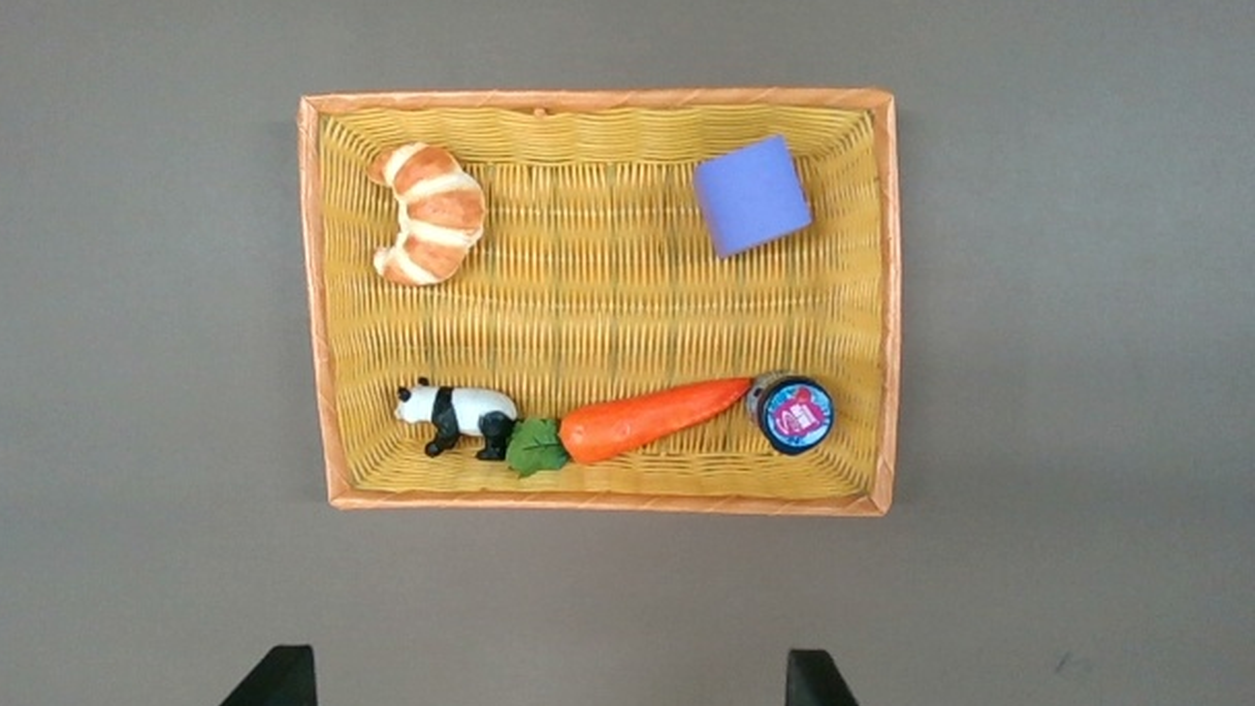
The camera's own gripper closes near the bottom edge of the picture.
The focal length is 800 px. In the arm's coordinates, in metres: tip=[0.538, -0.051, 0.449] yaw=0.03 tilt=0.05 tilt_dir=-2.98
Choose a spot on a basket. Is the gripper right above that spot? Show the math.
Basket: at (597, 294)
Spot straight below the gripper: (616, 427)
Gap right in the image ≈ -0.013 m
Gap up in the image ≈ 0.095 m
Image right, in the arm's axes = (cos(yaw), sin(yaw)) = (cos(0.03), sin(0.03)) = (1.000, 0.030)
Image up, in the arm's axes = (-sin(yaw), cos(yaw)) = (-0.030, 1.000)
Move = gap right × image right + gap up × image up = -0.013 × (1.000, 0.030) + 0.095 × (-0.030, 1.000) = (-0.016, 0.095) m
New position = tip + move = (0.538, -0.051) + (-0.016, 0.095) = (0.522, 0.044) m
Length of the move = √((-0.016)² + 0.095²) = 0.096 m
Lined up (within 0.02 m)? 0.096 ≥ 0.02, so no
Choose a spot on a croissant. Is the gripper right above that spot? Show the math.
Croissant: at (440, 199)
Spot straight below the gripper: (616, 427)
Gap right in the image ≈ -0.114 m
Gap up in the image ≈ 0.159 m
Image right, in the arm's axes = (cos(yaw), sin(yaw)) = (cos(0.03), sin(0.03)) = (1.000, 0.030)
Image up, in the arm's axes = (-sin(yaw), cos(yaw)) = (-0.030, 1.000)
Move = gap right × image right + gap up × image up = -0.114 × (1.000, 0.030) + 0.159 × (-0.030, 1.000) = (-0.119, 0.156) m
New position = tip + move = (0.538, -0.051) + (-0.119, 0.156) = (0.419, 0.105) m
Length of the move = √((-0.119)² + 0.156²) = 0.196 m
Lined up (within 0.02 m)? 0.196 ≥ 0.02, so no
